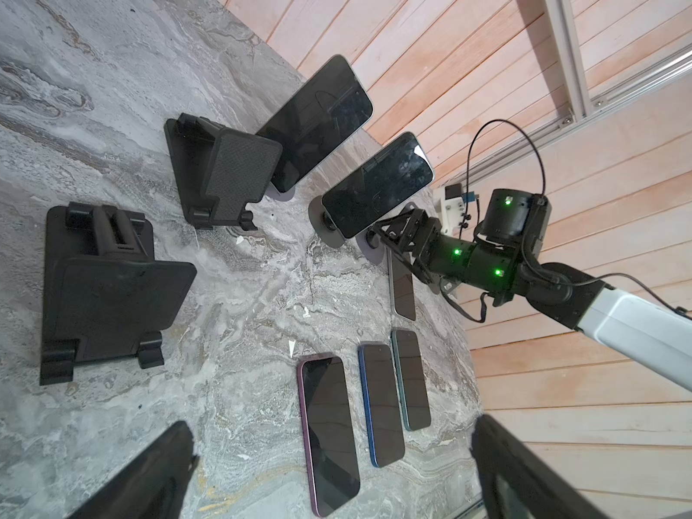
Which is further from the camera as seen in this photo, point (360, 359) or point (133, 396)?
point (360, 359)

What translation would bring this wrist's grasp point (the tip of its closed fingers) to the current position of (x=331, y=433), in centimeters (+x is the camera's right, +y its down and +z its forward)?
(-1.2, 13.7, 24.3)

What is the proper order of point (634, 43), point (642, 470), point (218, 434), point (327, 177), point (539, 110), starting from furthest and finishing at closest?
point (539, 110) > point (634, 43) > point (642, 470) > point (327, 177) > point (218, 434)

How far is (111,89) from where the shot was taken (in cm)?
28.1

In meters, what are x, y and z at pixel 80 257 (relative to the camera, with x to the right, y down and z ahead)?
(-0.136, -0.001, 0.142)

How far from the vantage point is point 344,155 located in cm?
58.0

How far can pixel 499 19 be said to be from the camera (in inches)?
22.00

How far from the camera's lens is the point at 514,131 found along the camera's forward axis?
79.1cm

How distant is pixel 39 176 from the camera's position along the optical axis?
0.217 meters

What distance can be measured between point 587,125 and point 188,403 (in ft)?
3.130

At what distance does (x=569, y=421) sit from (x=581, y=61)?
0.676m

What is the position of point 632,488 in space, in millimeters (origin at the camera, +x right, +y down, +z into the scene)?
(529, 396, 553)

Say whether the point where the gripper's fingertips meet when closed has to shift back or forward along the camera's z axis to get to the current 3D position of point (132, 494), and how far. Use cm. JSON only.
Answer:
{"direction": "back", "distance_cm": 3.0}

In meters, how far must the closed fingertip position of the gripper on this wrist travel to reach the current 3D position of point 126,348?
0.194

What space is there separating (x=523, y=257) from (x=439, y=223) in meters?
0.117

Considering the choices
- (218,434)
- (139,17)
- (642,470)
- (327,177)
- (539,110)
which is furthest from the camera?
(539,110)

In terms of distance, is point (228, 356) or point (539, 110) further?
point (539, 110)

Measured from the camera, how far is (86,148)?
0.248 meters

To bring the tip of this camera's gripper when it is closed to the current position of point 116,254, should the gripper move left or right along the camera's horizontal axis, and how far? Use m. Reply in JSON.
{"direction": "left", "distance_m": 0.136}

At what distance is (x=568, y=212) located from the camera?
723 mm

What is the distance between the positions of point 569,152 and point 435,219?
56.1cm

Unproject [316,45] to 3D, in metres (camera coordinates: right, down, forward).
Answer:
(-0.057, -0.370, 0.549)

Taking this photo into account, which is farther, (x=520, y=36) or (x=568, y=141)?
(x=568, y=141)

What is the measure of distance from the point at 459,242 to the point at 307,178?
0.249m

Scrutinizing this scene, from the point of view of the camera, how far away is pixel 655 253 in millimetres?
611

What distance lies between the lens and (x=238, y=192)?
0.965 ft

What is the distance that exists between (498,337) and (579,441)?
23.8 cm
